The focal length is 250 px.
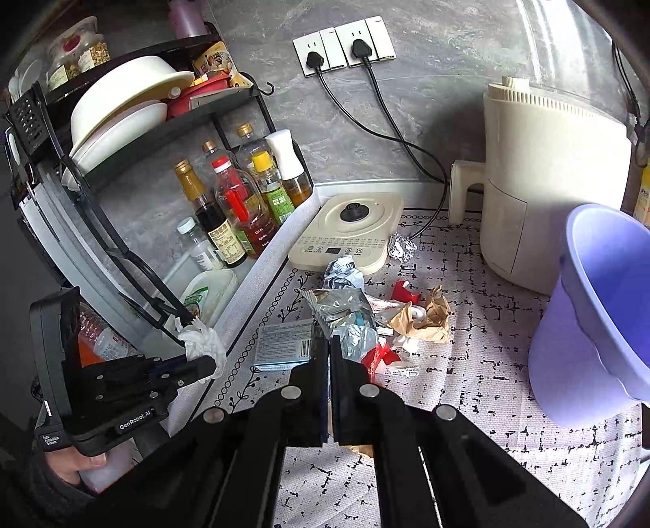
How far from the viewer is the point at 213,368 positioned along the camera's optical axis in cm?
19.4

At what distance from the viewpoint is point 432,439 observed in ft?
0.198

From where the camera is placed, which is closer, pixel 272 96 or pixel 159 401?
pixel 159 401

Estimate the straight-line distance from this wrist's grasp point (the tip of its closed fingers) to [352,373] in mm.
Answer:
37

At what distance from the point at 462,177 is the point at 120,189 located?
0.605 meters

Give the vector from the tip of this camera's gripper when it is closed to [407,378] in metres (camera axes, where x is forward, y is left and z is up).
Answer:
(0.128, -0.092, -0.077)

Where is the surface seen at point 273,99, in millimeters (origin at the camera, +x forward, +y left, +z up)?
(427, 110, 384)

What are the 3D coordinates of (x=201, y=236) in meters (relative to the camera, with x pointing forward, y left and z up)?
(0.477, 0.260, 0.089)

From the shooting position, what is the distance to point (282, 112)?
0.448 m

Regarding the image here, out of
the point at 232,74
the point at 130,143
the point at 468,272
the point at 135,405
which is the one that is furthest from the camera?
the point at 232,74

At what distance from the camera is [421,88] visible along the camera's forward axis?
1.028ft

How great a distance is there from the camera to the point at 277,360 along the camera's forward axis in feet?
0.979

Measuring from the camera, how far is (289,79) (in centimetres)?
38.1

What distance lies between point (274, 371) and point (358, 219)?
0.298 m

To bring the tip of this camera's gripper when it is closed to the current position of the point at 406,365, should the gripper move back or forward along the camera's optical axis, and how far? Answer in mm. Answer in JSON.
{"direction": "forward", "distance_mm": 138}

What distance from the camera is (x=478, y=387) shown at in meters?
0.217

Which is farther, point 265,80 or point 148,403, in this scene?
point 265,80

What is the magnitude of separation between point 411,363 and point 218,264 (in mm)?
436

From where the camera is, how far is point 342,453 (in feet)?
0.706

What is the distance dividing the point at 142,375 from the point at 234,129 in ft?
1.857

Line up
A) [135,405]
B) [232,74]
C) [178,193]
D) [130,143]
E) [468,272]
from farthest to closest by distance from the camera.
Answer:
[178,193], [232,74], [468,272], [130,143], [135,405]

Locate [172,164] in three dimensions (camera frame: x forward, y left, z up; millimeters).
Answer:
(438, 339, 253)

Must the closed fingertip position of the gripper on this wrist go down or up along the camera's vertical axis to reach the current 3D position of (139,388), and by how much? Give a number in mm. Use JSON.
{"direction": "down", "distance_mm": 44}

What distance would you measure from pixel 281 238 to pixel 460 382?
0.397 metres

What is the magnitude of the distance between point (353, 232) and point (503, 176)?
267 millimetres

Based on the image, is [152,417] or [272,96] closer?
[152,417]

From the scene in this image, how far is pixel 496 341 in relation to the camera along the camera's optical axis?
0.800 feet
